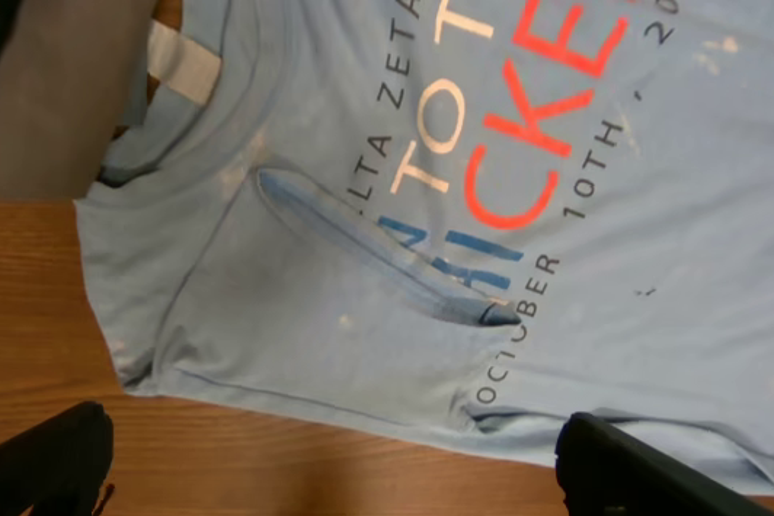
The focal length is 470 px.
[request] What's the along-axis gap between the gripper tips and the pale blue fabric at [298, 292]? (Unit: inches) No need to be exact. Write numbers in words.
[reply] Eight inches.
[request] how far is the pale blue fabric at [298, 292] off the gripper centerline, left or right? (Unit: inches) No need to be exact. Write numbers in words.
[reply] One inch left.
